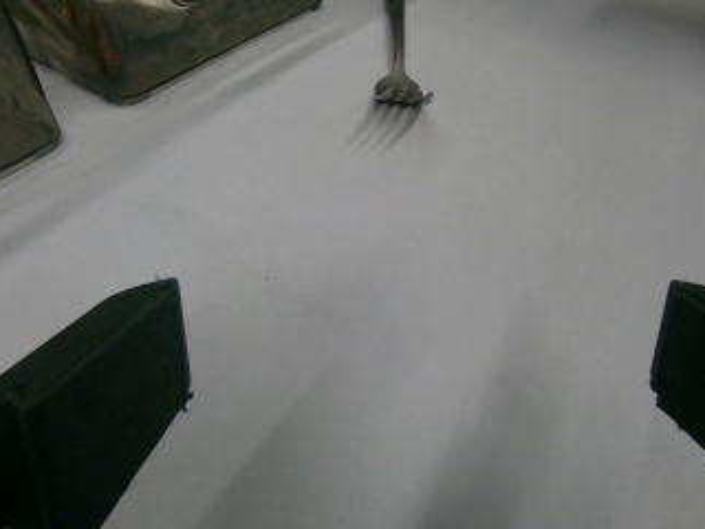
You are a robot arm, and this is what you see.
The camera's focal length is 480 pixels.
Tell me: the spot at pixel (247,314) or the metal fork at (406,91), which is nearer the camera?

the spot at pixel (247,314)

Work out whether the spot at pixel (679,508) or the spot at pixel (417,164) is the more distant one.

the spot at pixel (417,164)

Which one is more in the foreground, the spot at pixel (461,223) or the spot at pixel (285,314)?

the spot at pixel (285,314)

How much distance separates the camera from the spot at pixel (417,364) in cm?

14.1 cm

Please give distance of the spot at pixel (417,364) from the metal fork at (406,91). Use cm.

14.4 cm

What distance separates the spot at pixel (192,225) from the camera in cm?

16.8 cm

